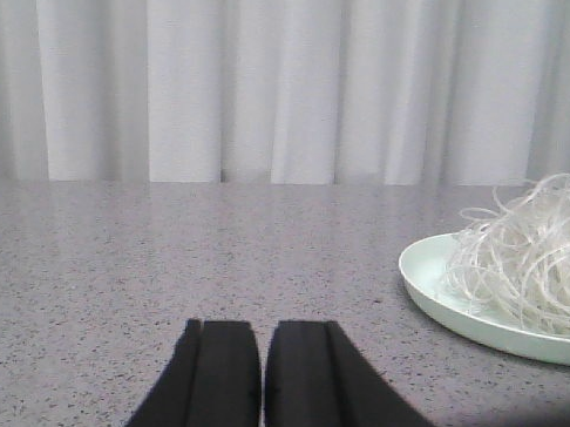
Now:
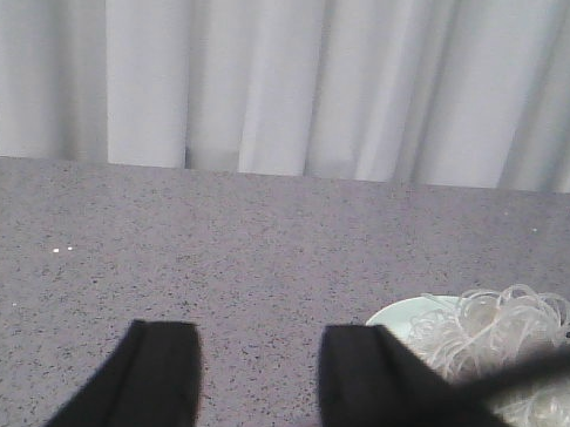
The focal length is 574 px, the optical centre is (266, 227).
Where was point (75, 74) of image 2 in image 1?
[120, 104]
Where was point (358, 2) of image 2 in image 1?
[371, 20]
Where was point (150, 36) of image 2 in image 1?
[187, 60]
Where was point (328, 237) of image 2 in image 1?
[363, 216]
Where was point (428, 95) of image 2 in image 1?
[445, 104]
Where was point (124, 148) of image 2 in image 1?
[165, 169]
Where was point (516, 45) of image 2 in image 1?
[521, 45]
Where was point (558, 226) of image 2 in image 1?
out of view
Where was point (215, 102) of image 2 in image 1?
[246, 121]
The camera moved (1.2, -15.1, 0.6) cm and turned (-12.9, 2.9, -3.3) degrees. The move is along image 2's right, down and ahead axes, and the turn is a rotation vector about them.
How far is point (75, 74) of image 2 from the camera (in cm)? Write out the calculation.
Match in image 1: (120, 104)
Lens distortion: small
Without the rotation = (120, 104) rotated by (12.9, -2.9, 3.3) degrees = (87, -54)
Disparity in y = -54 - 74 = -128 px
Pixels from centre = -54 - 227 = -281 px
Depth = (focal length * move down - pixels from centre * move ahead) / disparity = (574 * (-15.1) - (-281) * 0.6) / (-128) = (-8667.4 - (-168.6)) / (-128) = -8498.8 / (-128) = 66.4 cm
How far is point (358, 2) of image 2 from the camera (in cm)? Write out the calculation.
Match in image 1: (371, 20)
Lens distortion: small
Without the rotation = (371, 20) rotated by (12.9, -2.9, 3.3) degrees = (368, -132)
Disparity in y = -132 - 2 = -134 px
Pixels from centre = -132 - 227 = -359 px
Depth = (focal length * move down - pixels from centre * move ahead) / disparity = (574 * (-15.1) - (-359) * 0.6) / (-134) = (-8667.4 - (-215.4)) / (-134) = -8452 / (-134) = 63.1 cm
